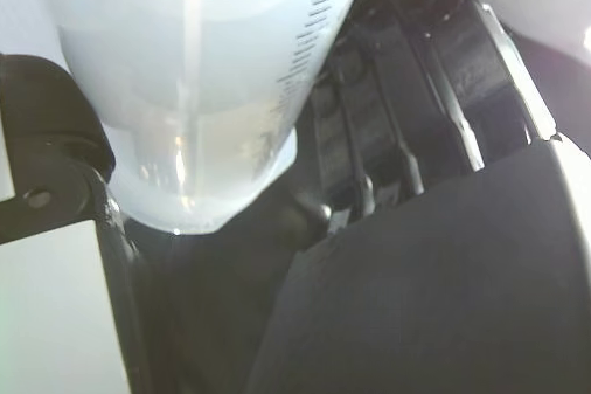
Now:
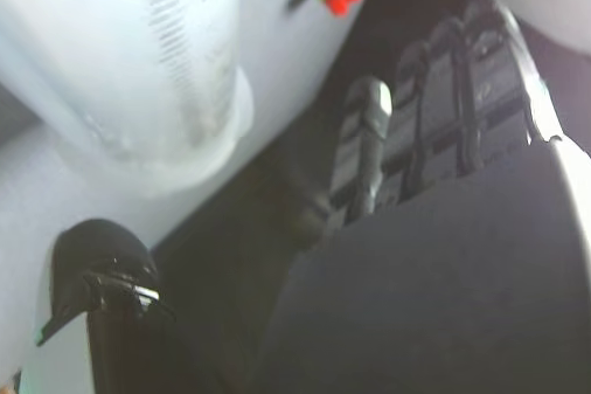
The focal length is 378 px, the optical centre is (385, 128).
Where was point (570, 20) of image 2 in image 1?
[532, 12]
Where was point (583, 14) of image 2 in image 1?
[544, 7]
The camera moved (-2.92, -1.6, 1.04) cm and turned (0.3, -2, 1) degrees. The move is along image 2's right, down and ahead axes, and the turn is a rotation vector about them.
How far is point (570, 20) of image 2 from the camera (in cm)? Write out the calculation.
Same point in image 1: (532, 12)
Lens distortion: small
Without the rotation = (532, 12) rotated by (-0.3, 2, -1) degrees = (545, 10)
Parallax in x = 545 - 570 = -25 px
Pixels from centre = 545 - 385 = 160 px
Depth = (focal length × move right - pixels from centre × move ahead) / parallax = (378 × (-2.92) - 160 × 1.04) / (-25) = (-1103.76 - 166.4) / (-25) = -1270.16 / (-25) = 50.8 cm
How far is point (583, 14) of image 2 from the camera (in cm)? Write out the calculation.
Same point in image 1: (544, 7)
Lens distortion: small
Without the rotation = (544, 7) rotated by (-0.3, 2, -1) degrees = (557, 4)
Parallax in x = 557 - 583 = -26 px
Pixels from centre = 557 - 385 = 172 px
Depth = (focal length × move right - pixels from centre × move ahead) / parallax = (378 × (-2.92) - 172 × 1.04) / (-26) = (-1103.76 - 178.88) / (-26) = -1282.64 / (-26) = 49.3 cm
